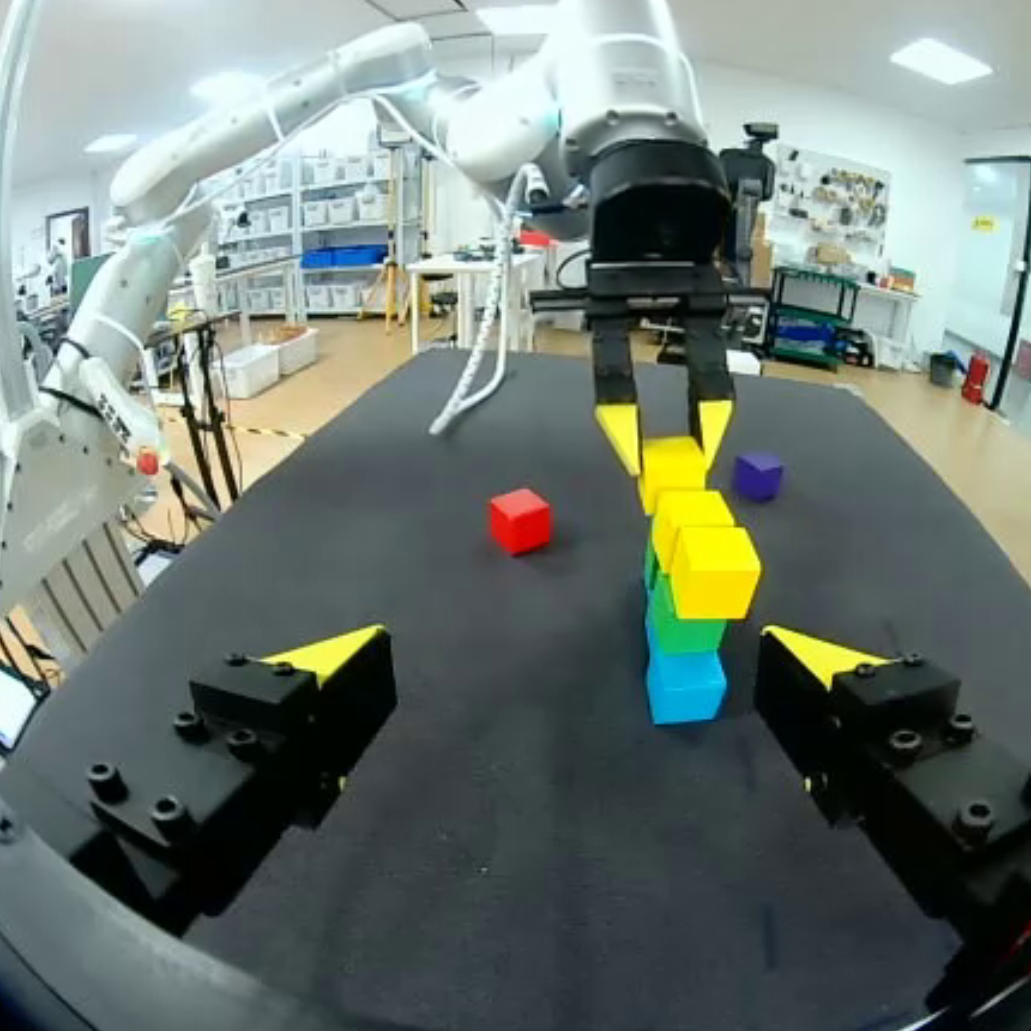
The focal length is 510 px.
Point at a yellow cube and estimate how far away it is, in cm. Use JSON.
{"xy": [713, 576], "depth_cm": 19.5}
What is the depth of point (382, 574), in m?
0.30
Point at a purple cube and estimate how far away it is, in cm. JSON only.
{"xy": [756, 473], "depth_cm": 40.6}
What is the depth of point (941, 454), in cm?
245.8
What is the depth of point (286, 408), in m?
2.37
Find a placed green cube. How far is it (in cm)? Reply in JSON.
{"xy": [682, 636], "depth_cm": 21.6}
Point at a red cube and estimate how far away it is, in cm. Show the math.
Position in the image: (516, 516)
Edges: (520, 490), (520, 552)
Span in pixels = 552 − 490 = 62 px
Physical span ≈ 4.2 cm
Distance = focal length × physical span ÷ span in pixels = 510 × 4.2 ÷ 62 = 34.5 cm
